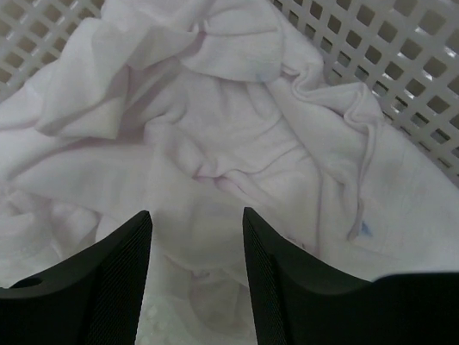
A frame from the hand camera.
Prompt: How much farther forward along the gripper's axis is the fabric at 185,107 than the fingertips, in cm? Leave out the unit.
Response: 6.4

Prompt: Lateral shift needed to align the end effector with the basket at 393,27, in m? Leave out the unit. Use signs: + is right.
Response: 0.079

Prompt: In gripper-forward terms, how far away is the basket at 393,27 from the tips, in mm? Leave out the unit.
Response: 48

